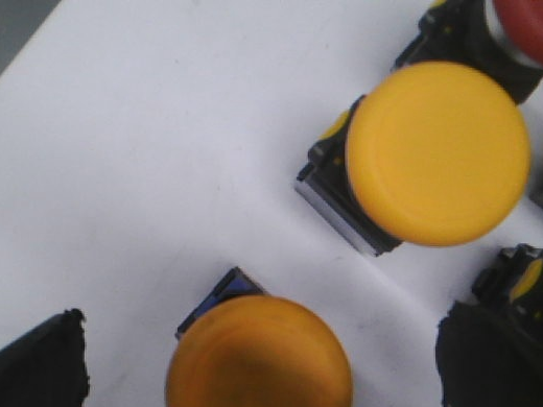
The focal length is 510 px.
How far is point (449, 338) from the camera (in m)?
0.104
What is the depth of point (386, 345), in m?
0.179
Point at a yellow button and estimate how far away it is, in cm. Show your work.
Position in the image: (438, 143)
Opposite edges: (347, 153), (529, 153)
Span in the image = 529 - 347 = 182 px
True span ~ 3.7 cm
Distance = focal length * true span / span in the image = 510 * 3.7 / 182 = 10.4 cm
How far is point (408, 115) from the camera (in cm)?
10.5
